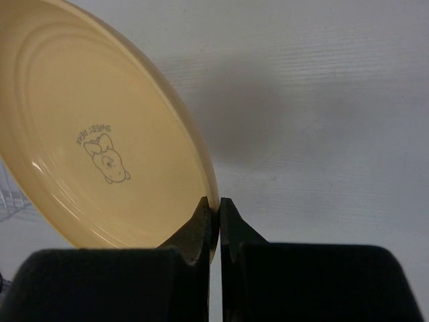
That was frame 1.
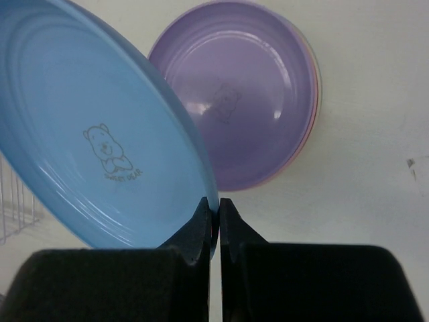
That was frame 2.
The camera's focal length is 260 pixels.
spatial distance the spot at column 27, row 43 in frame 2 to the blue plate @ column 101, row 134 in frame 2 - 6.9 cm
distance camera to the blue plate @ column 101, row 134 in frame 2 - 18.2 cm
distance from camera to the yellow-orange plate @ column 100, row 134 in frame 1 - 17.2 cm
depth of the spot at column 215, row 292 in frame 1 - 37.0 cm
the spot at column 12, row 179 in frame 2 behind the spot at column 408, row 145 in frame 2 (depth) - 22.7 cm
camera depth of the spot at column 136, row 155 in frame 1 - 16.8 cm
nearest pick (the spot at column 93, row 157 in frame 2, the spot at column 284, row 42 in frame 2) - The spot at column 93, row 157 in frame 2
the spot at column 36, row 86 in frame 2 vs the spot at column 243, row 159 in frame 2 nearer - The spot at column 36, row 86 in frame 2
